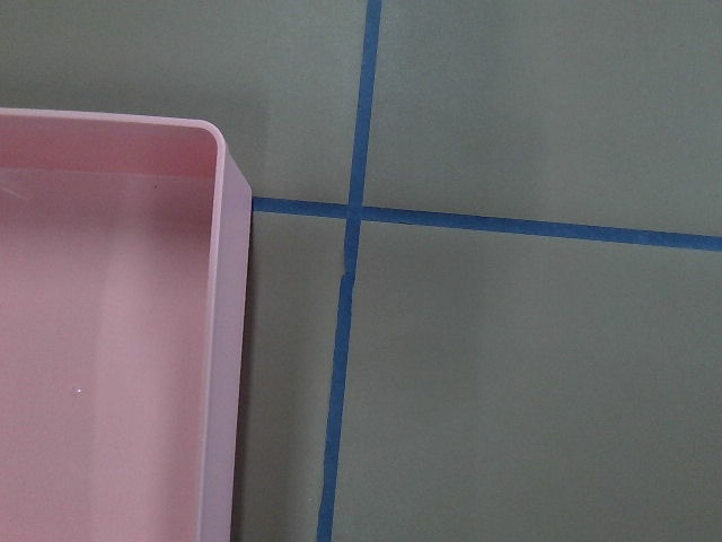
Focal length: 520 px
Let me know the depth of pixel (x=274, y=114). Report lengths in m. 0.373 m.
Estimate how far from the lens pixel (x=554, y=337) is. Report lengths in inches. 14.4 in.
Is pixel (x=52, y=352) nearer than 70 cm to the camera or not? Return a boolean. True
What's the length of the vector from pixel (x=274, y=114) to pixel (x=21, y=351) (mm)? 244 mm.
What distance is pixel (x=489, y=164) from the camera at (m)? 0.371 m.
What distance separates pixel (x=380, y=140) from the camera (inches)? 14.6 in.
